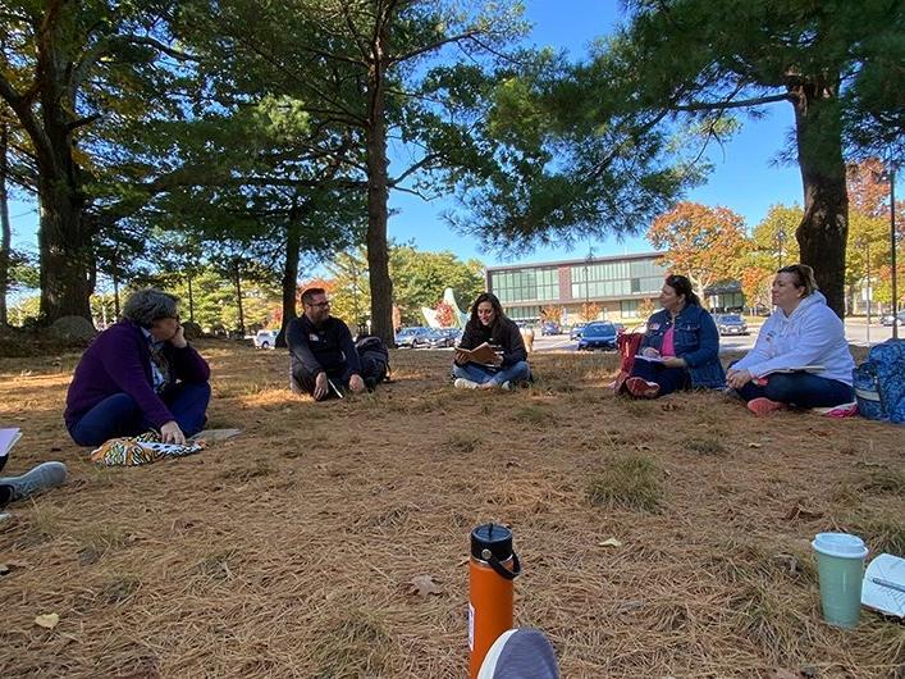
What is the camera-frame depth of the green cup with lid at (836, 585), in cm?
127.3
